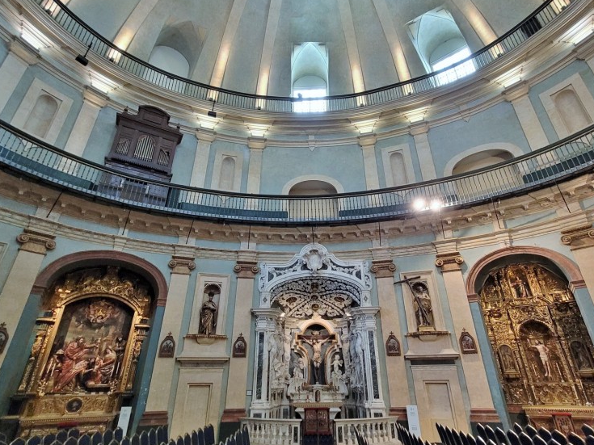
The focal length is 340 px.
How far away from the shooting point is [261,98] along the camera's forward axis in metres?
14.9

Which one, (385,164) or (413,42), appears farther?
(413,42)

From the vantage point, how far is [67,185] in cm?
899

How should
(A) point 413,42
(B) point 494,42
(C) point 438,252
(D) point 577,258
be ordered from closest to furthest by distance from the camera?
(D) point 577,258 → (C) point 438,252 → (B) point 494,42 → (A) point 413,42

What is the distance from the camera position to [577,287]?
8.15m

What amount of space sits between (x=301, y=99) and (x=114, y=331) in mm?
11112

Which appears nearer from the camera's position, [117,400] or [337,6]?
[117,400]

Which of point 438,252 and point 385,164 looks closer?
point 438,252

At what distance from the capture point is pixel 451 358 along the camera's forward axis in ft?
29.6

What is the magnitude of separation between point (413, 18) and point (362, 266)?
12.3m

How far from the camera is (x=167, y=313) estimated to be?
977 centimetres

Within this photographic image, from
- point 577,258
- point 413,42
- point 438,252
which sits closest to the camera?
point 577,258

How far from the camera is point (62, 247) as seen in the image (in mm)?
9201

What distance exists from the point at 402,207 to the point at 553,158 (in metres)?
4.36

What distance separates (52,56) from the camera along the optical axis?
1090 centimetres

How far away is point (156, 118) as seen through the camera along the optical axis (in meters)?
12.3

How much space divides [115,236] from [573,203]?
1247 cm

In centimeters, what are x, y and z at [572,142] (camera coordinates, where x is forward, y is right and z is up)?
(905, 759, 221)

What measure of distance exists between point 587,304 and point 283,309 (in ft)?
26.6

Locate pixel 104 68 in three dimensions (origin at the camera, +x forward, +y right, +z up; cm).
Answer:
(1185, -660, 534)

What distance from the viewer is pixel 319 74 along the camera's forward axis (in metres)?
17.2

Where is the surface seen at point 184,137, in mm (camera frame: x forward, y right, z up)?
(13039, -4247, 3252)

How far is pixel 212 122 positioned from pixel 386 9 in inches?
376
